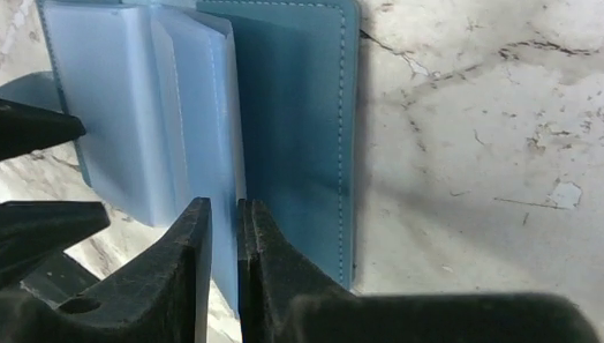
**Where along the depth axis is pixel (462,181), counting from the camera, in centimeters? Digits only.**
14.7

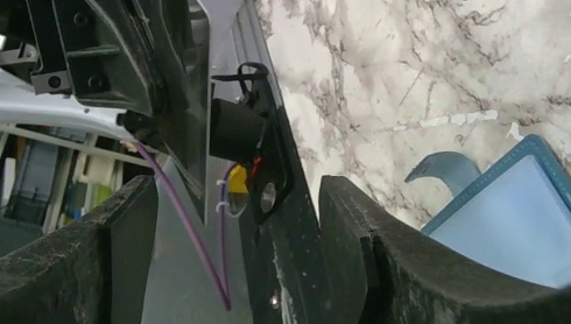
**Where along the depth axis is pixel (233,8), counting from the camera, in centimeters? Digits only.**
75.8

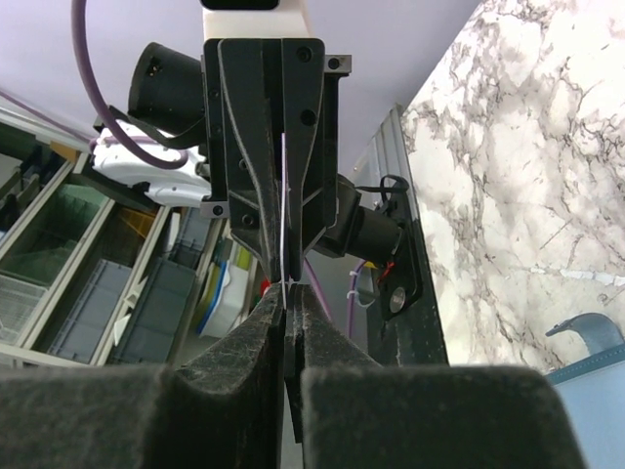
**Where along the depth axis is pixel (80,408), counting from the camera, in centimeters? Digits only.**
3.1

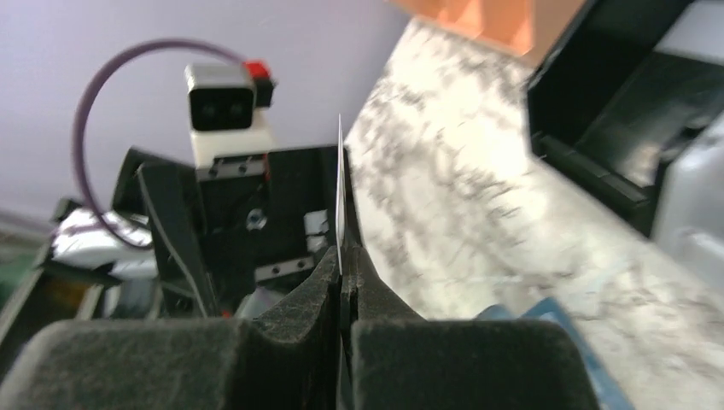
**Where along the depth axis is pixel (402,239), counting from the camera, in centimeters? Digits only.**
48.1

